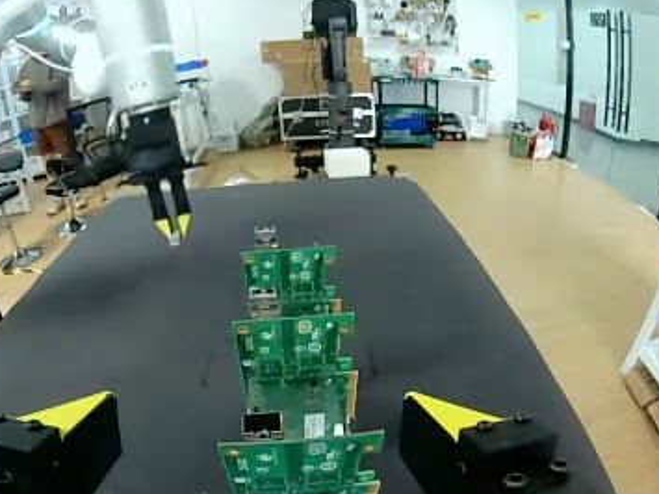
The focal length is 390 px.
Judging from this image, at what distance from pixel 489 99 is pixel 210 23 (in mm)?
3325

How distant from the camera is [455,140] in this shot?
4185 mm

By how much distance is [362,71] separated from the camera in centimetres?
324.5

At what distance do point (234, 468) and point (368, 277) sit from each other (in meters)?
0.379

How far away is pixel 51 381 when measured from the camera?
328 millimetres

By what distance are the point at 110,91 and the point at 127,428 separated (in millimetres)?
420

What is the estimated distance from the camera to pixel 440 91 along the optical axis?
420.1 cm

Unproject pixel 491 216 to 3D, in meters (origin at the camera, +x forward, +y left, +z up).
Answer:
(2.438, -1.072, 0.207)

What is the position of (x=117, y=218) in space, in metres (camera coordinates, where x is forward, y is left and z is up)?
(0.712, 0.426, 0.062)

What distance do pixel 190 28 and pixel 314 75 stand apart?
1.519 metres

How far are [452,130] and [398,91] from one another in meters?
0.733

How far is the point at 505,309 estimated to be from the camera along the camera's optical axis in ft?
1.427

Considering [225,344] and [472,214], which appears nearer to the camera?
[225,344]

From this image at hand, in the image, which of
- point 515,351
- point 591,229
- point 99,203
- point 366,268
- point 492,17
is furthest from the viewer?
point 492,17

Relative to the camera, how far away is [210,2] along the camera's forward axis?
11.367 feet

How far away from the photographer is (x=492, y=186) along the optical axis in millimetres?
2895

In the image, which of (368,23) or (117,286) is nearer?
(117,286)

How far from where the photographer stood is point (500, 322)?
0.415m

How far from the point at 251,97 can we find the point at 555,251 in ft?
10.888

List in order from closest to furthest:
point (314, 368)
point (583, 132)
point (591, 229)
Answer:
point (314, 368), point (591, 229), point (583, 132)

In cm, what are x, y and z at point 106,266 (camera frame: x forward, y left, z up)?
(54.4, 34.7, -2.9)

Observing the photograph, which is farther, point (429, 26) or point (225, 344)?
point (429, 26)

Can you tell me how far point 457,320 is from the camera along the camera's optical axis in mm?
422
